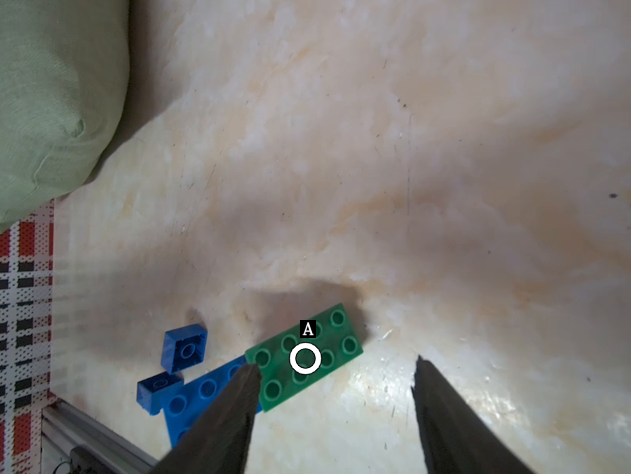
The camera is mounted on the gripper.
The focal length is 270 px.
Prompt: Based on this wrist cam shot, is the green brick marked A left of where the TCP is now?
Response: yes

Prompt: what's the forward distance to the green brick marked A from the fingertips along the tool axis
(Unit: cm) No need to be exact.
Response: 5

